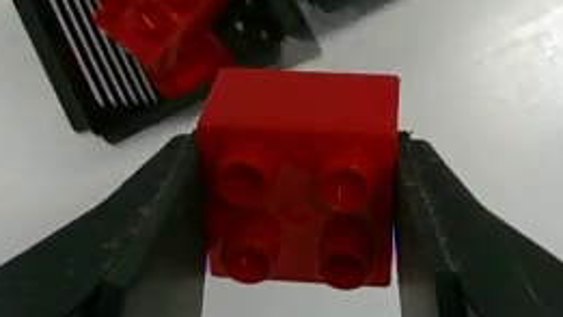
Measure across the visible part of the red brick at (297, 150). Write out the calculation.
Actual size ≈ 3.6 cm
Edge pixels: (292, 281), (301, 72)
Size in pixels = sqrt((301 - 292)^2 + (281 - 72)^2) = 209 px
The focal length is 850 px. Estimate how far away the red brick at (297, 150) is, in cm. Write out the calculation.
Distance = focal length * actual size / size in pixels = 850 * 3.6 / 209 = 14.6 cm
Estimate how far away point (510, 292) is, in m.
0.079
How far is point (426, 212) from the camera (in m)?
0.105
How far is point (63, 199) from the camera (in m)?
0.396
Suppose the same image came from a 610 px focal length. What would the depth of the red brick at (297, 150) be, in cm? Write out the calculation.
Distance = focal length * actual size / size in pixels = 610 * 3.6 / 209 = 10.5 cm
